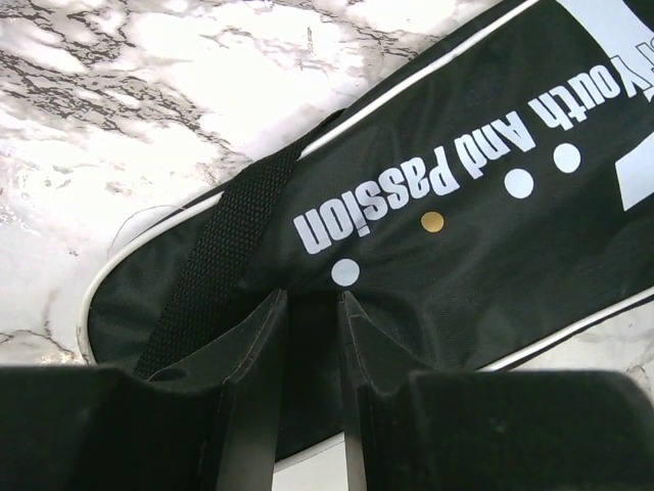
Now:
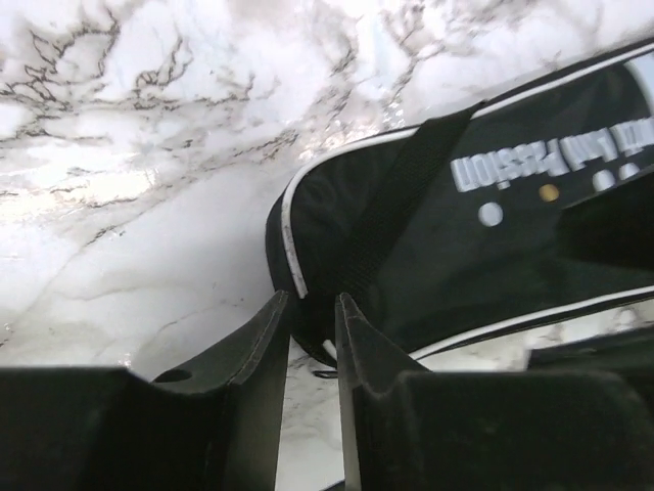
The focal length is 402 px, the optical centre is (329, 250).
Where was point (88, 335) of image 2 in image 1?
out of view
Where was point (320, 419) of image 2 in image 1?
out of view
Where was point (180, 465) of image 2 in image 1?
on the gripper
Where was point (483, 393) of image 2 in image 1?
on the gripper
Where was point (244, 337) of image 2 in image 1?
on the gripper
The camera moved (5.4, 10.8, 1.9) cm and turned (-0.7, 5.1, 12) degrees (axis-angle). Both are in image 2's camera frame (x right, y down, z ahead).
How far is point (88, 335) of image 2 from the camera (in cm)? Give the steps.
Match in image 1: out of view, so can't triangulate
Depth ≈ 15.7 cm
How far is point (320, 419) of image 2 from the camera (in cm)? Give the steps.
Match in image 1: out of view, so can't triangulate
Depth ≈ 19.6 cm
